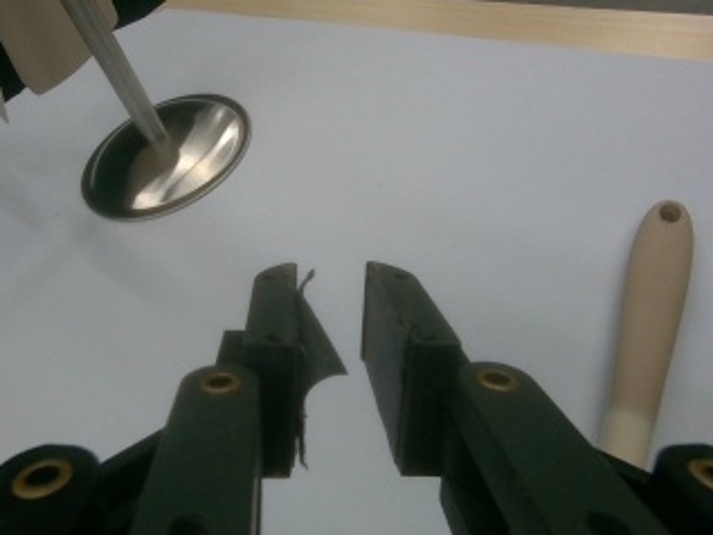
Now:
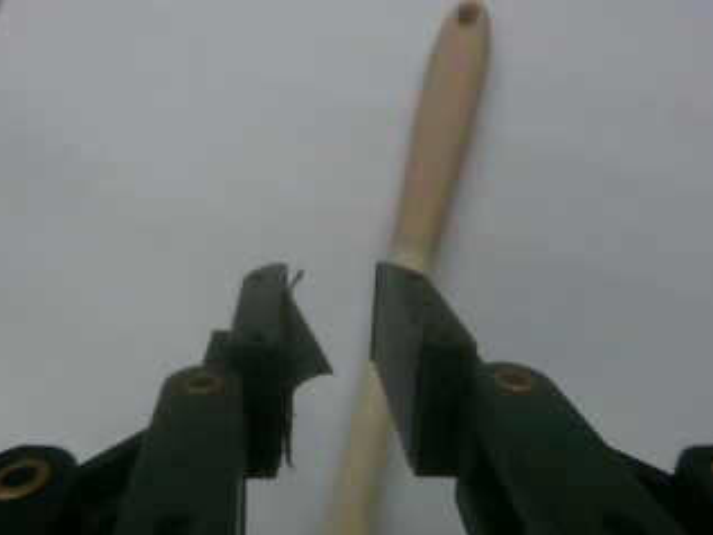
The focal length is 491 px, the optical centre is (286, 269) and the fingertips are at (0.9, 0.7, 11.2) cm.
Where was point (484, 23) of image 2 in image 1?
[686, 223]
